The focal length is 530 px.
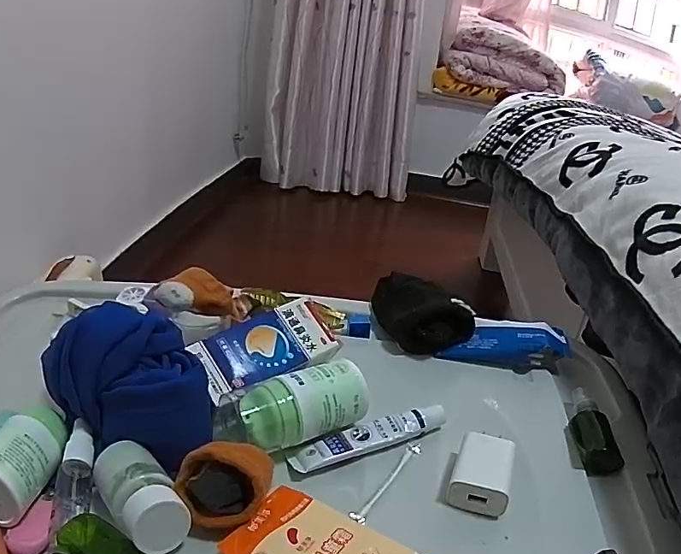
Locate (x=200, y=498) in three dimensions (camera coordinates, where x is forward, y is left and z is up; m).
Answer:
(0.261, 0.078, -0.117)

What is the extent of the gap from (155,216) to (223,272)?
10.37 inches

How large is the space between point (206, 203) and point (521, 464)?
5.297 feet

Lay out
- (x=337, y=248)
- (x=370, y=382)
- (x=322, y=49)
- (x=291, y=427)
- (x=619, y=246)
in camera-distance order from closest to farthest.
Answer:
(x=291, y=427)
(x=370, y=382)
(x=619, y=246)
(x=337, y=248)
(x=322, y=49)

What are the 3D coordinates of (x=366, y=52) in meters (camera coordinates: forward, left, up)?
(1.848, -0.086, 0.853)

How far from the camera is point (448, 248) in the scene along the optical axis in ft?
5.633

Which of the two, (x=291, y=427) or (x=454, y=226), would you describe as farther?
(x=454, y=226)

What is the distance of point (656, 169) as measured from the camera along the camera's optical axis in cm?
51.5

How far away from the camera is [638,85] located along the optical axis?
1.890 metres

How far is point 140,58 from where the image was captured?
1191 millimetres

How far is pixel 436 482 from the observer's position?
319 mm

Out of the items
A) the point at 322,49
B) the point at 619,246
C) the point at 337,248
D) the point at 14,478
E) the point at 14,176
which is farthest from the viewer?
the point at 322,49

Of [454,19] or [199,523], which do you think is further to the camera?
[454,19]

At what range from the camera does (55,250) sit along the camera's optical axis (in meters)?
0.985

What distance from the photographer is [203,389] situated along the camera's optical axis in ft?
1.020

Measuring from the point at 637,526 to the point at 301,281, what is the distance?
3.979 feet

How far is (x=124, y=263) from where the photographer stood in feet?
4.212

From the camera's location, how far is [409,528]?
11.15 inches

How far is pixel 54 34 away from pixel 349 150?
1316 mm

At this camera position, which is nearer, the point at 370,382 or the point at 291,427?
the point at 291,427

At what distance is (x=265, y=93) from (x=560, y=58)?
1441 mm

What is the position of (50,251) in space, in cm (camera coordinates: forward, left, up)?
(96.9, 59.0, 8.5)

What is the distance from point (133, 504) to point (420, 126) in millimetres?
2003
